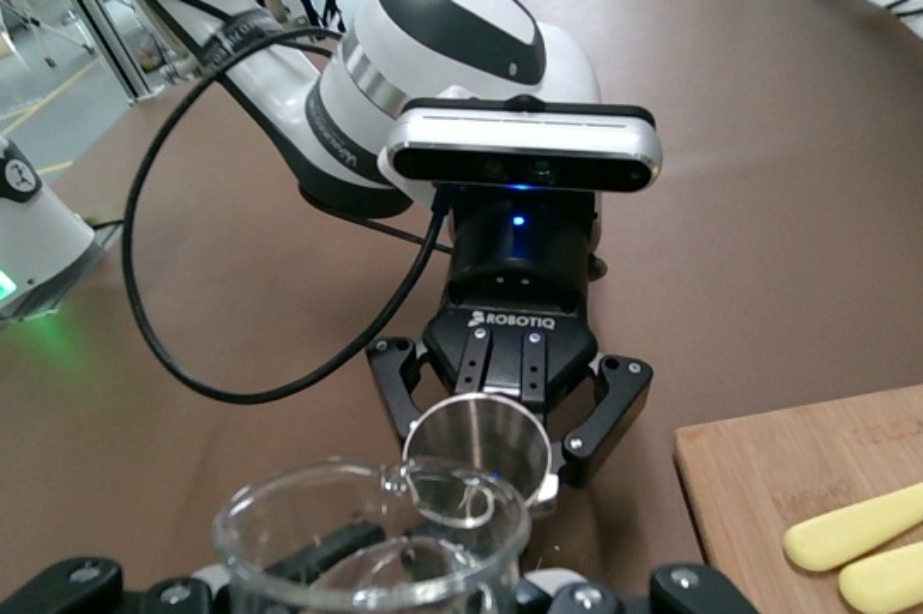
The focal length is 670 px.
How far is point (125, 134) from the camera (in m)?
1.183
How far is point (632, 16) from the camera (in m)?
0.908
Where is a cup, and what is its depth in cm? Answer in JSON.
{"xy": [375, 573], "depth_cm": 13.0}
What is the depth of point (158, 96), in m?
1.320
